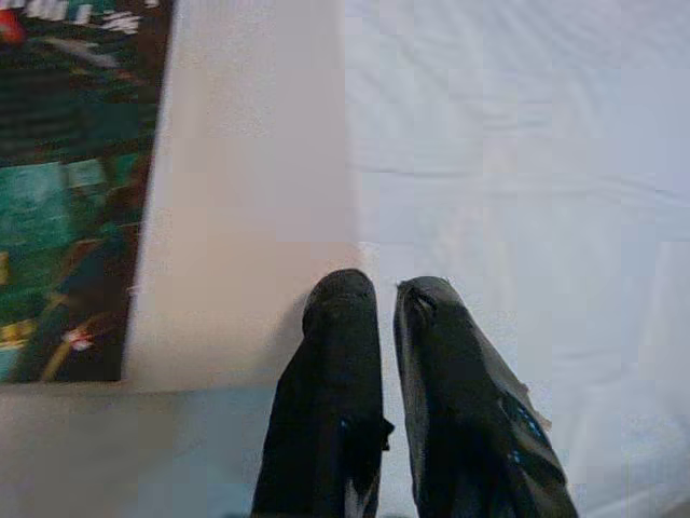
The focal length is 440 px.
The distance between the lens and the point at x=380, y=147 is eight inches.
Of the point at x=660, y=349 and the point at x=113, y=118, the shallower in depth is the point at x=113, y=118.
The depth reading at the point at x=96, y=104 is five inches.
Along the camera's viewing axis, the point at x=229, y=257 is five inches out.
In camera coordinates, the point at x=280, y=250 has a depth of six inches.
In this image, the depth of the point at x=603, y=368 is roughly eight inches.
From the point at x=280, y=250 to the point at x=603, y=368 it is seven inches.
